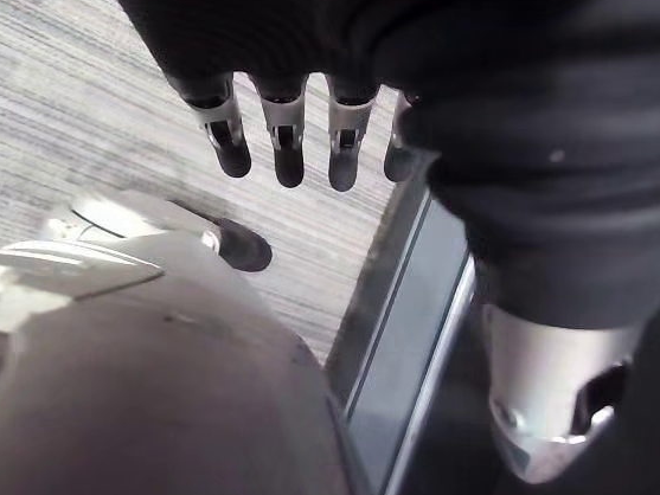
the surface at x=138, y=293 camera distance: 11.4 cm
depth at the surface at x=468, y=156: 6.2 cm
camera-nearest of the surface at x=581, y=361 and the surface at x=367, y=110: The surface at x=581, y=361
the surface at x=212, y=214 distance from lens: 52.9 cm
